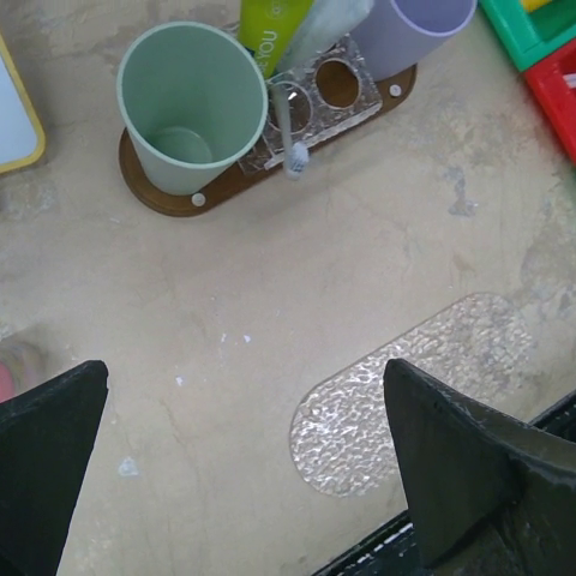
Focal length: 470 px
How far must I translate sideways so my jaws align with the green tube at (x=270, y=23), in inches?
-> Right: 0.4 in.
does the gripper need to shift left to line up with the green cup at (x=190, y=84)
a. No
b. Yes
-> b
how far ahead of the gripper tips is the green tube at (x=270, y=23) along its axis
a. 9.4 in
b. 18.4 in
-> a
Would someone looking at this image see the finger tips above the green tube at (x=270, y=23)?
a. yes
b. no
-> b
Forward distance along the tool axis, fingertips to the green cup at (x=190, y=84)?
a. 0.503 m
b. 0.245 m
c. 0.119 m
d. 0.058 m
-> b
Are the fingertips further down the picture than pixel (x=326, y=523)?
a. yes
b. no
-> b
